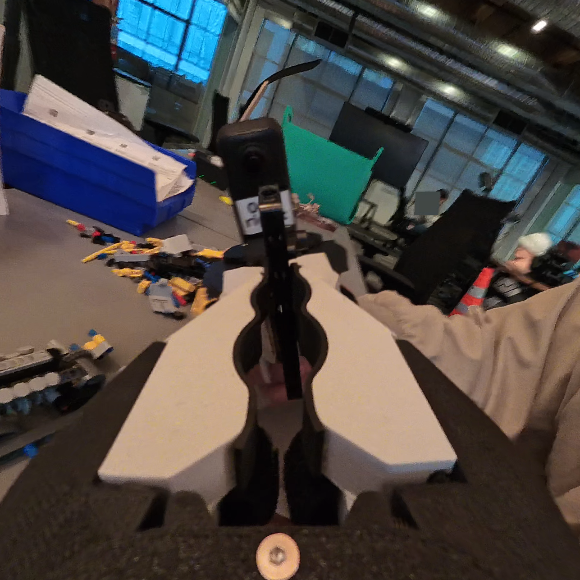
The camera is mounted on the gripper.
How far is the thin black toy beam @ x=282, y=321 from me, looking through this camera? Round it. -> 14 cm or so.
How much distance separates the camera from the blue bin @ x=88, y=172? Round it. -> It's roughly 49 cm from the lens.
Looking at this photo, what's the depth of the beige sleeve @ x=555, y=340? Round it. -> Maybe 37 cm.
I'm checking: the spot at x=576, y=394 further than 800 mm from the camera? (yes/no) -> no
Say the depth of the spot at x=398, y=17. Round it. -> It's about 470 cm away.
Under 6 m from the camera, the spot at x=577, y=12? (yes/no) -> yes
